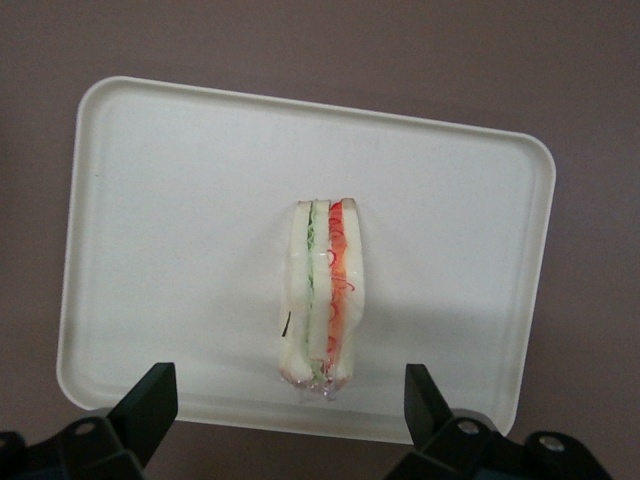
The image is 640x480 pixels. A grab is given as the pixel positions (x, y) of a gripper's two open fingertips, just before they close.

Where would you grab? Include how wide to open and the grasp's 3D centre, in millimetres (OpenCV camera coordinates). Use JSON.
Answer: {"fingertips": [[273, 284], [376, 290]], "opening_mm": 73, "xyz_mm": [2, 30, 274]}

